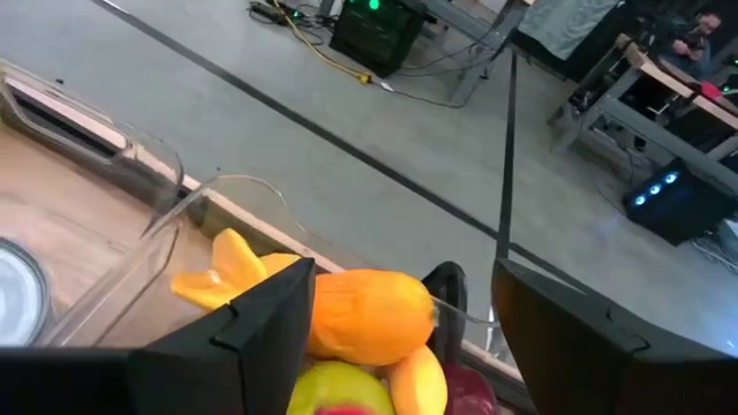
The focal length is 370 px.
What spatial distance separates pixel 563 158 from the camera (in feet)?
9.98

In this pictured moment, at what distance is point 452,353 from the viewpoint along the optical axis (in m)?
0.30

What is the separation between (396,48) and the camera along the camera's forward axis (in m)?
2.48

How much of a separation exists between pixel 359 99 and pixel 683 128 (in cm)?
236.1

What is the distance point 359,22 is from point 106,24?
1.41m

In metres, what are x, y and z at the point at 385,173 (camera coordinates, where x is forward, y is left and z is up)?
(1.944, -0.086, 0.185)

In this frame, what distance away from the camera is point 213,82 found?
1.86 metres

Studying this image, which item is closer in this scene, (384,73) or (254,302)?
(254,302)

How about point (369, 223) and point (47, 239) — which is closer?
point (47, 239)

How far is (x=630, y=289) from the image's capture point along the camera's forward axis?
2196 millimetres

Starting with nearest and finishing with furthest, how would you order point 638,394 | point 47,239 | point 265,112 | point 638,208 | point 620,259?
1. point 638,394
2. point 47,239
3. point 265,112
4. point 620,259
5. point 638,208

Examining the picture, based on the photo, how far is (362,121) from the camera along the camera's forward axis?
216.7 centimetres

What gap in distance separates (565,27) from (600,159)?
73.15 inches

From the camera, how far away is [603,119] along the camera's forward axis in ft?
9.73

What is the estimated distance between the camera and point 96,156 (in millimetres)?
292

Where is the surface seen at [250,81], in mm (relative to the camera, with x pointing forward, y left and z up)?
(1983, 627, 679)

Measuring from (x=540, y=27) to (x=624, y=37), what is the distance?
1.67 meters
